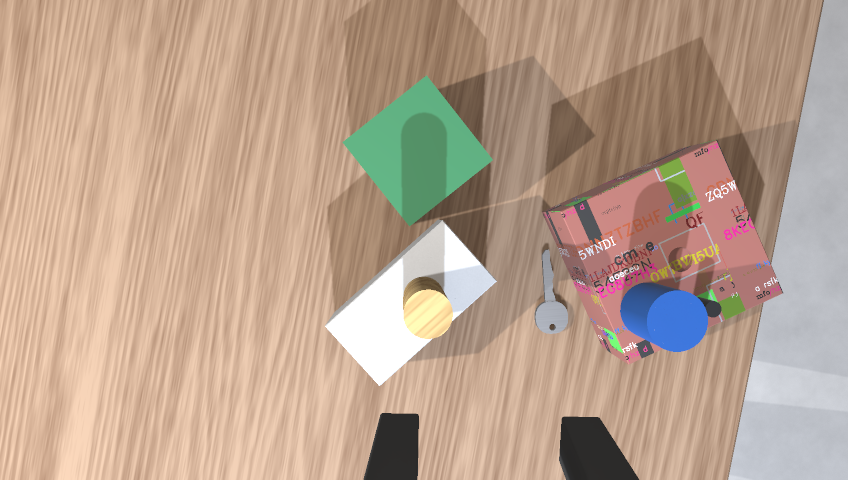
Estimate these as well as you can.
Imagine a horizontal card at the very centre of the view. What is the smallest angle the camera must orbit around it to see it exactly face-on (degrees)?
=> 3 deg
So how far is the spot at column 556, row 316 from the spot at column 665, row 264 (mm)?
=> 74 mm
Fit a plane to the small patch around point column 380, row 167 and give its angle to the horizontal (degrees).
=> 0 deg
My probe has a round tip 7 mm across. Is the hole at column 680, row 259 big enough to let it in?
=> yes
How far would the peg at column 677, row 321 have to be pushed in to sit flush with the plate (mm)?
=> 40 mm
